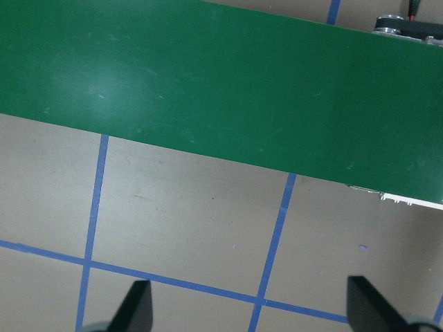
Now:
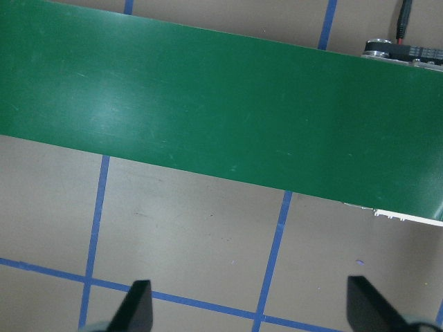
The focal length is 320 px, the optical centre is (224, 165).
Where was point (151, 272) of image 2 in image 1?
[151, 255]
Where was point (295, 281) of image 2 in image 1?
[297, 265]
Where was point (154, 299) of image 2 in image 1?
[154, 283]
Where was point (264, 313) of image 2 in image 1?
[265, 297]
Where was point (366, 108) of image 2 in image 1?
[376, 88]
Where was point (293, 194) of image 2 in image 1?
[297, 176]
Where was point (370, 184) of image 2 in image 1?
[378, 166]
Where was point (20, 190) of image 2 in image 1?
[17, 171]
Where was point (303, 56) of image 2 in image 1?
[311, 31]
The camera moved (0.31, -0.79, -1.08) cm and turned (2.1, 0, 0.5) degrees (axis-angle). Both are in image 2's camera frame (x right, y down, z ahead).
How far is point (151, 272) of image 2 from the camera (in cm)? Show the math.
In image 1: (151, 255)
Lens distortion: small
Corrected for the turn = (151, 255) rotated by (-2.1, 0, -0.5) degrees = (151, 268)
Parallax in y = 268 - 272 = -4 px, too small to triangulate
Depth: about 44.2 cm
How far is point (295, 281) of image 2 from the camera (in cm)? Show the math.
In image 1: (297, 265)
Lens distortion: small
Corrected for the turn = (297, 265) rotated by (-2.1, 0, -0.5) degrees = (299, 277)
Parallax in x = 299 - 295 = 4 px, too small to triangulate
Depth: about 43.2 cm
